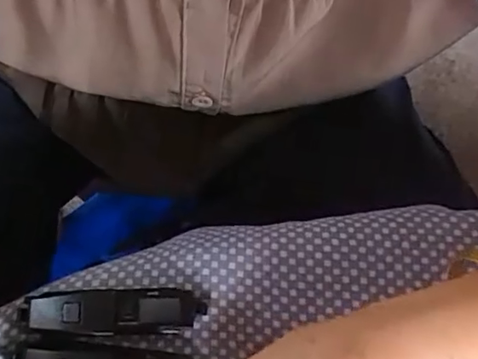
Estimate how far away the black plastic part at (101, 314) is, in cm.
22.9
